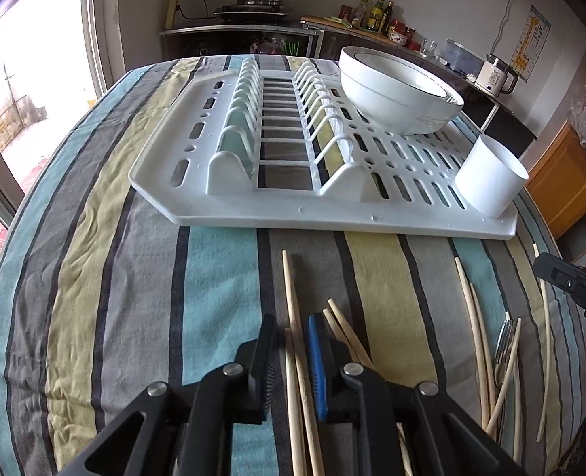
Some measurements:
Let me know the depth of the spot at pixel [151, 348]. [centimetres] roughly 10.8 cm
Determine whether the spot at pixel [217, 363] is located at a distance greater than 20 cm from the camera. Reply YES or NO. NO
How far off is the spot at pixel [262, 224] from whoever took this picture? [centimetres] roughly 15.2 cm
How far apart, point to point, are the spot at pixel [262, 224] and the spot at pixel [151, 348]? [centimetres] roughly 9.8 cm
Depth check: which is nearer the camera, the spot at pixel [217, 251] or the spot at pixel [418, 63]? the spot at pixel [217, 251]
How far is the spot at pixel [386, 188] from where the picture was taken? [centimetres] roughly 19.6 cm
What's the distance to the spot at pixel [284, 135] from the camera position? [centimetres] roughly 21.9 cm
